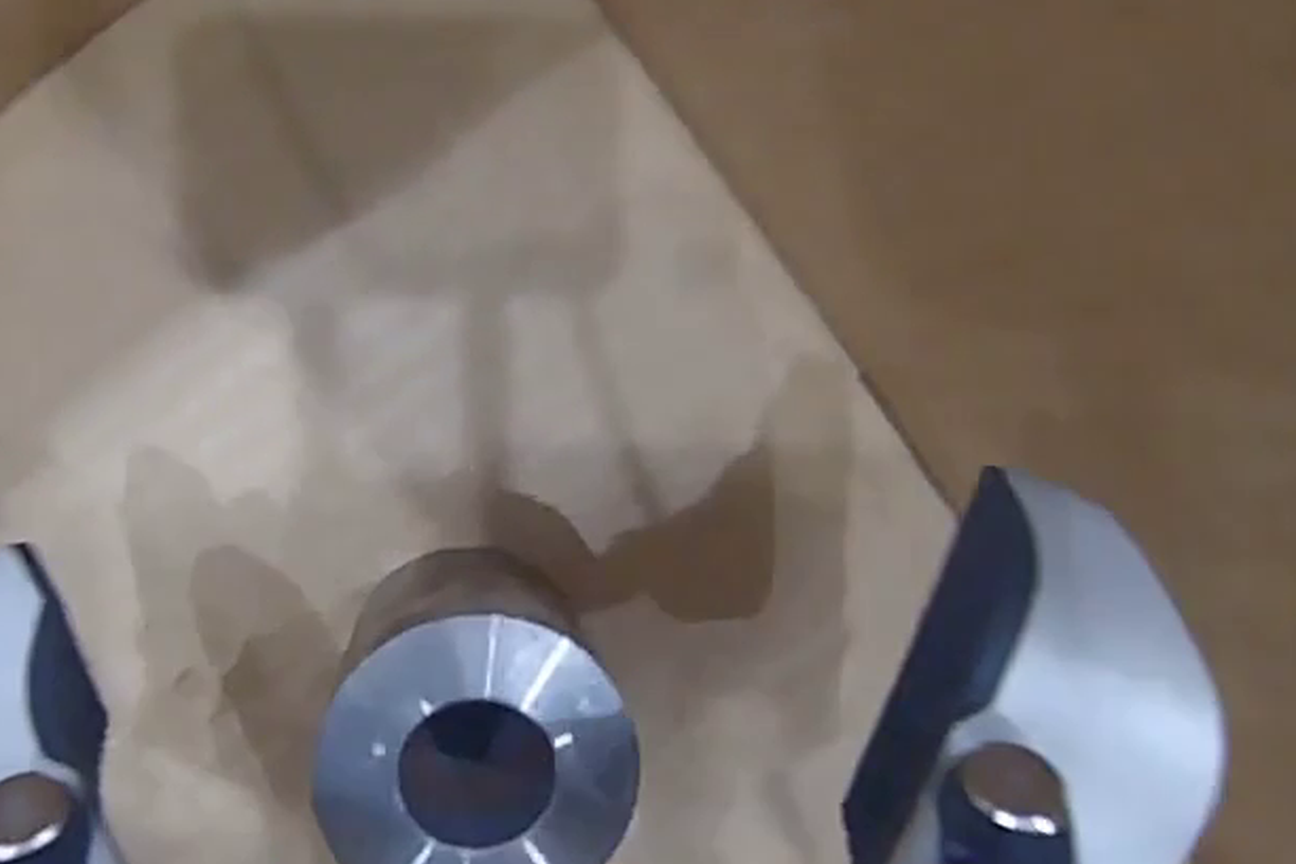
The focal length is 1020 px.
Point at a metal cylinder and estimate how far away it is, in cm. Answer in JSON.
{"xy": [473, 746], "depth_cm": 12.8}
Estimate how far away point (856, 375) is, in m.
0.17
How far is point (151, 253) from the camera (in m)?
0.16
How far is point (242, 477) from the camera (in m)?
0.16
